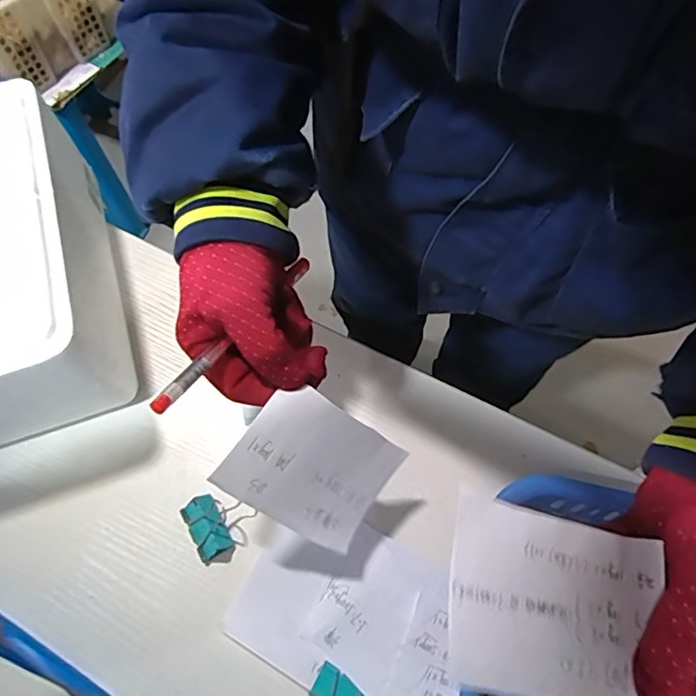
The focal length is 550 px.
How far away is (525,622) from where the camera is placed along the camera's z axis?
242 mm

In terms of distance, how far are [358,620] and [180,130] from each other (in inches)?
12.69

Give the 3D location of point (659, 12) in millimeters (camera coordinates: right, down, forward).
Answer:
(83, -89, 139)

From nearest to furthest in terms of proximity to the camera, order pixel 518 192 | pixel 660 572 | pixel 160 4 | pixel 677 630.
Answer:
pixel 677 630 → pixel 660 572 → pixel 160 4 → pixel 518 192

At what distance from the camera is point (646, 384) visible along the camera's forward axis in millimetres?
1150

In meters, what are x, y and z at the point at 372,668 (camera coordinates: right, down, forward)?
(0.016, 0.205, 0.359)

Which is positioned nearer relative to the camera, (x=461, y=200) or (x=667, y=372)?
(x=667, y=372)

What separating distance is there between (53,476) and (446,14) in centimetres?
40.1

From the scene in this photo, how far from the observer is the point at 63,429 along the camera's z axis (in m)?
0.42

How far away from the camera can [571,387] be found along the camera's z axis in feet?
3.97

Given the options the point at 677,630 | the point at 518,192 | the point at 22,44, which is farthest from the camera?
the point at 22,44

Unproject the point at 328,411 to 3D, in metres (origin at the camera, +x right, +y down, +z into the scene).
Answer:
(-0.011, 0.036, 0.321)

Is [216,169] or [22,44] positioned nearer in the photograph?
[216,169]

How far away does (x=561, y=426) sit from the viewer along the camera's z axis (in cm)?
119.8

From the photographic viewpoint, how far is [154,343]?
45.2 cm

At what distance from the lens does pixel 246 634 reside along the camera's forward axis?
36.7 centimetres

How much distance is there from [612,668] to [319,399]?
18.7 centimetres

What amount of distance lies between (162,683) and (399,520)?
0.605 feet

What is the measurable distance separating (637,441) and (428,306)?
0.84m

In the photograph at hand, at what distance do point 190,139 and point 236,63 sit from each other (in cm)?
4.8

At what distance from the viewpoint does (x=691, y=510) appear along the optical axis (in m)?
0.24

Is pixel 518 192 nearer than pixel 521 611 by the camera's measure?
No

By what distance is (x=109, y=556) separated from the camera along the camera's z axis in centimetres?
39.3
